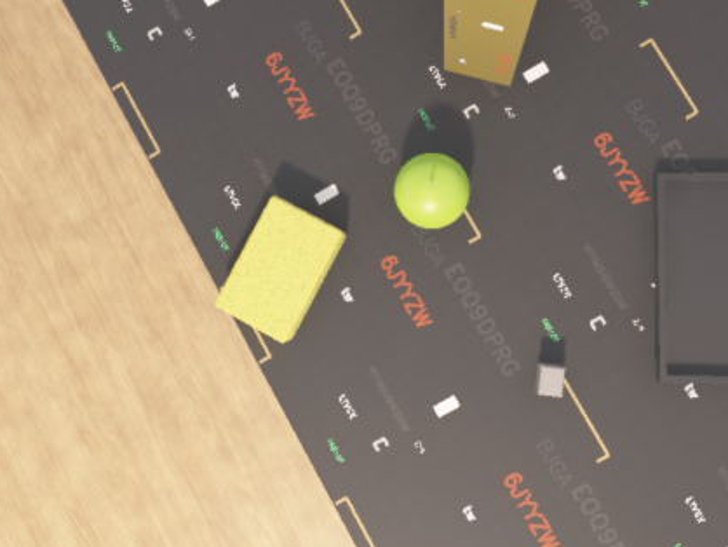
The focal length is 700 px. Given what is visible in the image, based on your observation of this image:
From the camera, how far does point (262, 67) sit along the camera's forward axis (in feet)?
2.094

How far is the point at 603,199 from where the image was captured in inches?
23.58

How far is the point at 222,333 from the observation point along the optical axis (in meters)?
1.385

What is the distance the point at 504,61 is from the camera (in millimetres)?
553

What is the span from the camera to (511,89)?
24.04 inches

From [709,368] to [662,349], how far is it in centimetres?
4.5

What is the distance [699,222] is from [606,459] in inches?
8.55

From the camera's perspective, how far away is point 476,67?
1.919ft

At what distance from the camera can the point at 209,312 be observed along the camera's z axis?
54.68 inches

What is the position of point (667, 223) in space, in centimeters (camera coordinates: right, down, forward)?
(26.1, -4.3, 58.9)

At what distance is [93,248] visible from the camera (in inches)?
55.95

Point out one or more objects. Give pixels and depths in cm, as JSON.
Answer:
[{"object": "block", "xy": [549, 380], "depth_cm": 57.8}, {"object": "sponge", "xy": [281, 269], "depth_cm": 59.8}]

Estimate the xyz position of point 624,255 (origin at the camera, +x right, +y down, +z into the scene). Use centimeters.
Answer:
(22.6, -1.6, 59.6)
